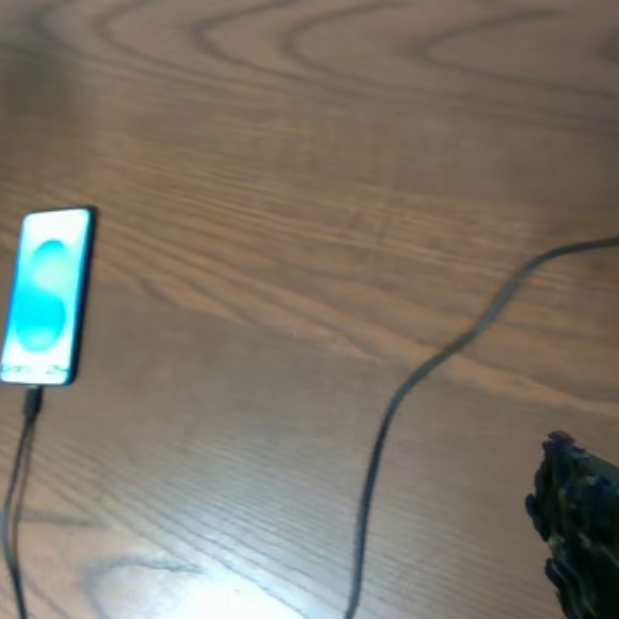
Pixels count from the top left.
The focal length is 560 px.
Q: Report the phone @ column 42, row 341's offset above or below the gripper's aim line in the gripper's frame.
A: 15.3 cm down
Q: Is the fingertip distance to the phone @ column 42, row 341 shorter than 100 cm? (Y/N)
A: Y
